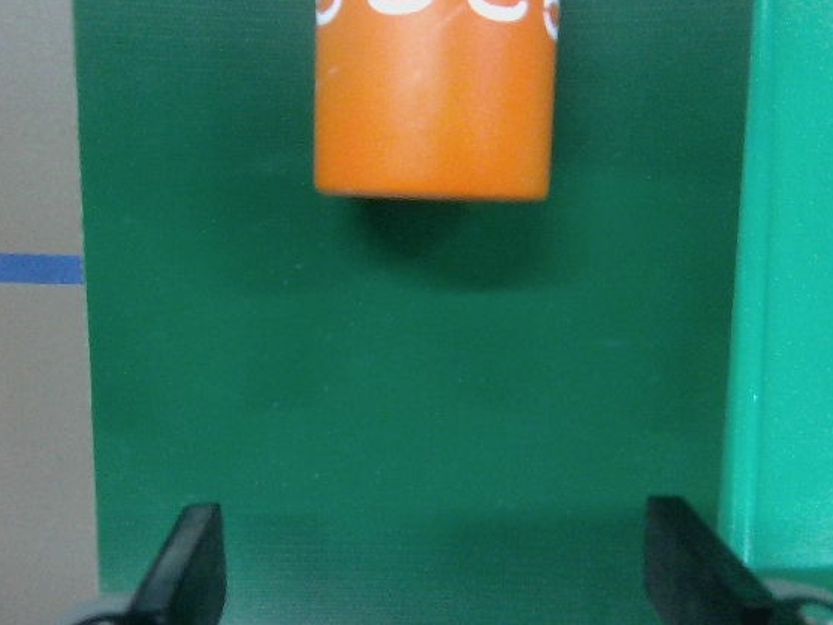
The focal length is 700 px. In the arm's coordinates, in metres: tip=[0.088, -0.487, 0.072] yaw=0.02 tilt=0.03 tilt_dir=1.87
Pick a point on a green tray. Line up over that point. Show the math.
Green tray: at (788, 474)
Going straight down, the gripper lands at: (427, 500)
Error right in the image ≈ 0.126 m
Error up in the image ≈ -0.022 m, ignoring height (the point only appears above the landing spot because of the viewpoint)
Image right, in the arm's axes = (cos(yaw), sin(yaw)) = (cos(0.02), sin(0.02)) = (1.000, 0.020)
Image up, in the arm's axes = (-sin(yaw), cos(yaw)) = (-0.020, 1.000)
Move = error right × image right + error up × image up = 0.126 × (1.000, 0.020) + (-0.022) × (-0.020, 1.000) = (0.126, -0.019) m
Goal = tip + move = (0.088, -0.487) + (0.126, -0.019) = (0.214, -0.506) m
Length of the move = √(0.126² + (-0.019)²) = 0.127 m
Lined up to begin with (within 0.02 m)? 0.127 ≥ 0.02, so no
